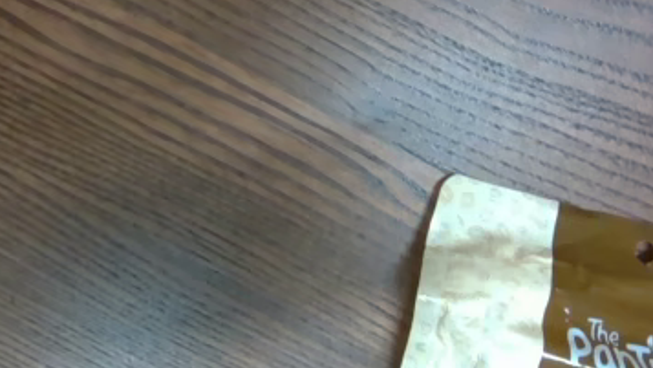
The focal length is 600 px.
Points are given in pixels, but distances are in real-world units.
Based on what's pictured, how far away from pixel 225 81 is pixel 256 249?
2.47 inches

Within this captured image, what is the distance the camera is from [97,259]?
21.9 cm

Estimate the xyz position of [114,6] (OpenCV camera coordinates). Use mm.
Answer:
(-74, -62, 205)

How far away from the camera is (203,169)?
8.51 inches

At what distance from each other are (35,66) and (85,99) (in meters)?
0.021

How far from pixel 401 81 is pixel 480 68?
2.7 centimetres

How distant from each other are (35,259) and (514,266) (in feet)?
0.584

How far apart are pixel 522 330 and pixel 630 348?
4.0 centimetres

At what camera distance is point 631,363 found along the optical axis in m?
0.211

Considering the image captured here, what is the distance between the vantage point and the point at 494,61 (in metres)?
0.217

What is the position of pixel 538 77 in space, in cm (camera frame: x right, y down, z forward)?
(7.2, -3.6, 21.9)

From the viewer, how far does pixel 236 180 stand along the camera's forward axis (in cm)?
21.8

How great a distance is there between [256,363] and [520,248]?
108 millimetres

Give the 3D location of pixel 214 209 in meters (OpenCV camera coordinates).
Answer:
(-0.042, 0.010, 0.219)

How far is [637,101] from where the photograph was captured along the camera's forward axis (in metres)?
0.223

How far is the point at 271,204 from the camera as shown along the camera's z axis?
0.220 metres

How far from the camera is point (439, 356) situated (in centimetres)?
21.4

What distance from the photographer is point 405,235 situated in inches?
8.87
